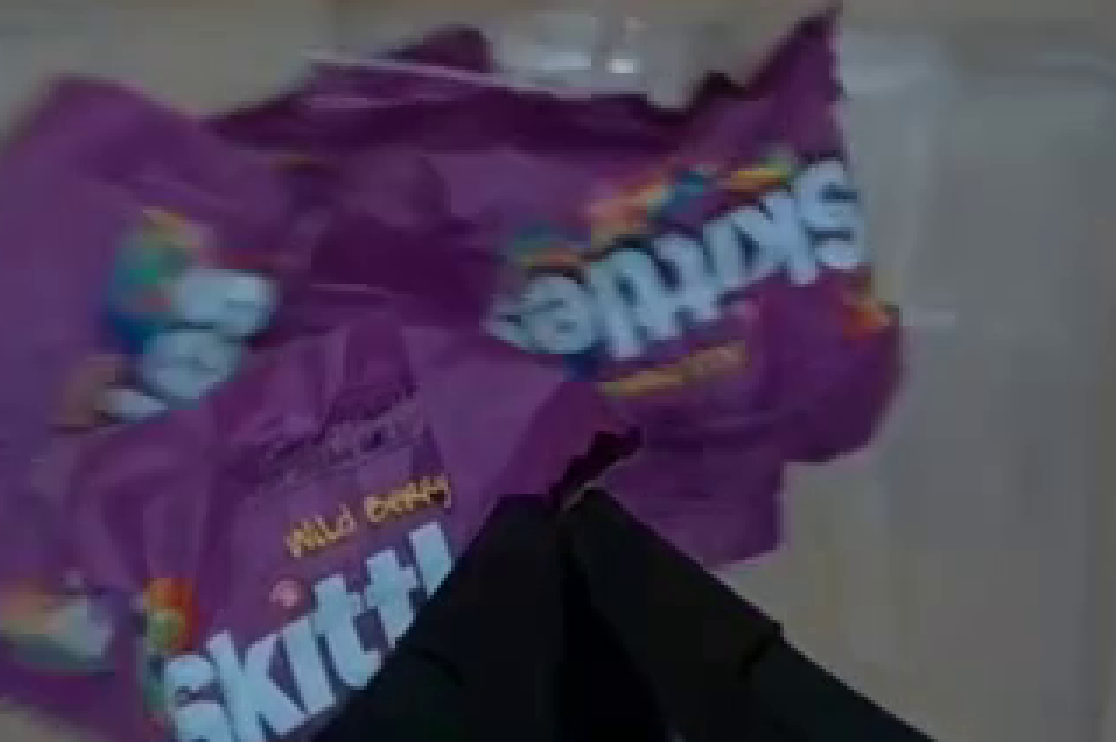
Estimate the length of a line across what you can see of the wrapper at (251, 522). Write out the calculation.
Actual span: about 7.7 cm
Endpoints: (53, 716), (451, 327)
Span in the image = sqrt((451 - 53)^2 + (716 - 327)^2) = 557 px
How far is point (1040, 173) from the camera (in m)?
0.185
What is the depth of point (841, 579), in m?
0.188
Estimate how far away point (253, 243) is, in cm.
14.7
